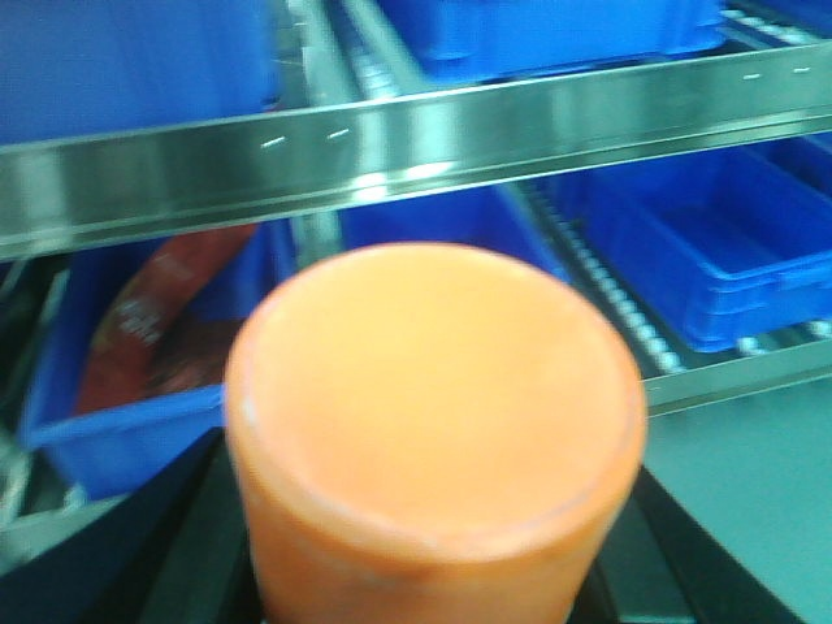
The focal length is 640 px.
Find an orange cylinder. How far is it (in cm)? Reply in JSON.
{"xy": [437, 428], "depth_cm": 7.3}
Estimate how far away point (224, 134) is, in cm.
52.9
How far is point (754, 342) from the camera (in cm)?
100.9
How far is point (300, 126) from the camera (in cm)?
53.5
